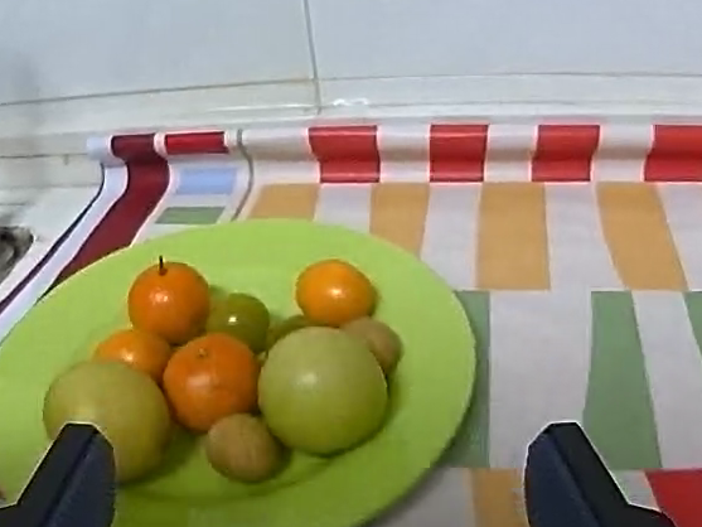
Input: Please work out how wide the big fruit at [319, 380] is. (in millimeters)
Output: About 48 mm.
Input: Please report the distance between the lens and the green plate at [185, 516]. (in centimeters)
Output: It's about 26.9 cm away.
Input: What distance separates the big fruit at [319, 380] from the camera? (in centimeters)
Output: The big fruit at [319, 380] sits about 28.4 cm away.
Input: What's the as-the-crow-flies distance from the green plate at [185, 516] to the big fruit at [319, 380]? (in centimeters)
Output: They're about 7.1 cm apart.
